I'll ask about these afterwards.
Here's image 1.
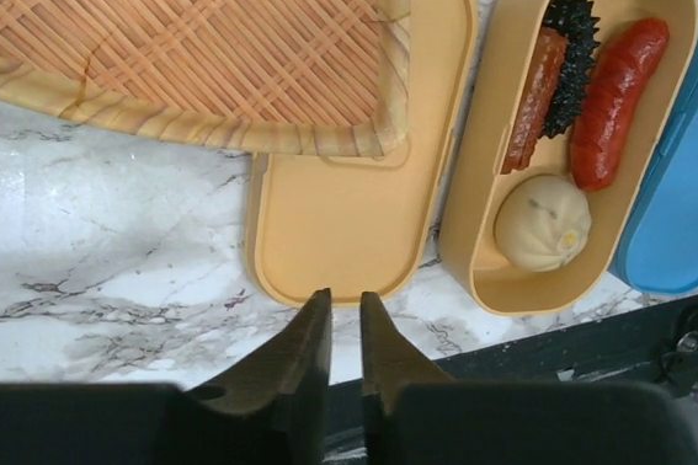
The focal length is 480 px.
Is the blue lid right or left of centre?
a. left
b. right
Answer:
b
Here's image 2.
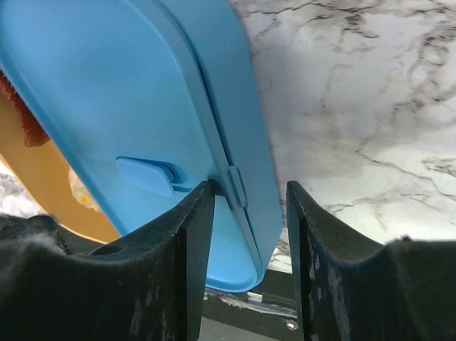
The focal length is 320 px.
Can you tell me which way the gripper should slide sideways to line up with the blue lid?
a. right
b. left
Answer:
b
